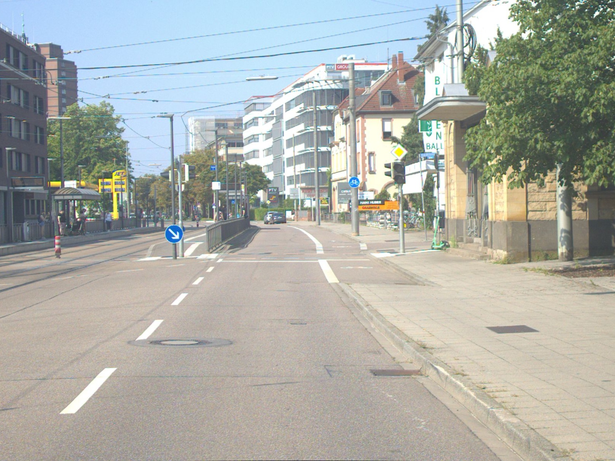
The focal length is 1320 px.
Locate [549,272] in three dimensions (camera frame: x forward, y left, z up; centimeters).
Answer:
(2830, -518, -89)

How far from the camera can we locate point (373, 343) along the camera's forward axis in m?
15.9

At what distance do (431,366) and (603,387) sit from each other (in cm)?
282

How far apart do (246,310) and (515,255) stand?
13.5 metres

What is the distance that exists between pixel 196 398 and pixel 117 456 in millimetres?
2762

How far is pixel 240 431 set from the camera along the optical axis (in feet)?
30.8

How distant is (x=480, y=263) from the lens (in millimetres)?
34207

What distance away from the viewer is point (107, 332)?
17.4 metres

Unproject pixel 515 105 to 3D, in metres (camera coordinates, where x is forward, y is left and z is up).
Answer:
(28.37, -4.48, 2.69)

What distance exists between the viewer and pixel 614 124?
2638 cm

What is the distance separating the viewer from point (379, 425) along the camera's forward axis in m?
9.82

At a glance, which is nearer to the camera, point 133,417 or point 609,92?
point 133,417

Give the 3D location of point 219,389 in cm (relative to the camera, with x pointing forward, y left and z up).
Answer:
(1175, 79, -141)

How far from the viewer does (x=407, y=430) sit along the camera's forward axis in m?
9.53

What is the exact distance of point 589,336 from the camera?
15.0 metres

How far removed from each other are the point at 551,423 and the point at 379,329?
28.8 feet

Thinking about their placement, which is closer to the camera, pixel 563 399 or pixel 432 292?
pixel 563 399

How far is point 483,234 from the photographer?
132ft

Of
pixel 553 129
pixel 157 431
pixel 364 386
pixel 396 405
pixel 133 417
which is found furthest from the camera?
pixel 553 129

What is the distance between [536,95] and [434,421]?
1619 centimetres

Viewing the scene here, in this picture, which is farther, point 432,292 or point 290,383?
point 432,292

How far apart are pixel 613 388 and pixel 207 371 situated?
13.8 ft

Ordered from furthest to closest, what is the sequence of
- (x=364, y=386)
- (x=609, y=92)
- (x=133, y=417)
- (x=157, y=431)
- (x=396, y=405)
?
(x=609, y=92) → (x=364, y=386) → (x=396, y=405) → (x=133, y=417) → (x=157, y=431)
